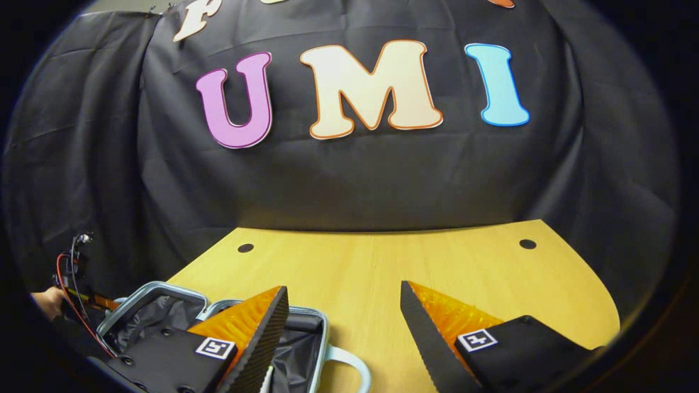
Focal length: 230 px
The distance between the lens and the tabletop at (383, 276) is 49 cm.
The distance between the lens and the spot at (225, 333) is 8 cm.
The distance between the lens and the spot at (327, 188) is 64 cm.
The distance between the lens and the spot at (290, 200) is 66 cm.
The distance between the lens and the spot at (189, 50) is 50 cm.
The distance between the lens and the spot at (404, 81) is 53 cm.
